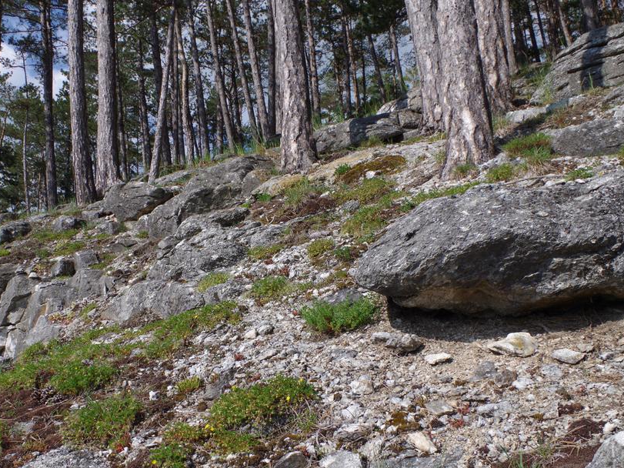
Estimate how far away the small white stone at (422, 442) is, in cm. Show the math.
Opposite edges: (411, 432), (433, 453)
Physical size ≈ 23.2 cm
Size in pixels = √((433 − 411)² + (453 − 432)²) = 30 px
Focal length ≈ 450 px
Distance = focal length × physical size ÷ size in pixels = 450 × 23.2 ÷ 30 = 348.0 cm
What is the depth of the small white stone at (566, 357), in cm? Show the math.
Opposite edges: (552, 352), (582, 360)
Physical size ≈ 26.7 cm
Size in pixels = √((582 − 552)² + (360 − 352)²) = 31 px
Distance = focal length × physical size ÷ size in pixels = 450 × 26.7 ÷ 31 = 387.6 cm
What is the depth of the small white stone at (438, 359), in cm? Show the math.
Opposite edges: (424, 361), (452, 357)
Physical size ≈ 26.6 cm
Size in pixels = √((452 − 424)² + (361 − 357)²) = 28 px
Distance = focal length × physical size ÷ size in pixels = 450 × 26.6 ÷ 28 = 427.5 cm
